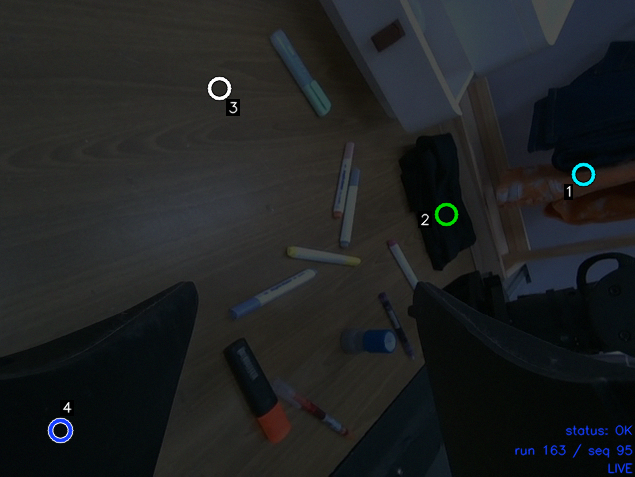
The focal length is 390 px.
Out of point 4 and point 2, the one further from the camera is point 2.
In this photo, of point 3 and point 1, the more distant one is point 1.
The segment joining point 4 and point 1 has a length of 80.9cm.
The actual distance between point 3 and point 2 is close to 45.1cm.
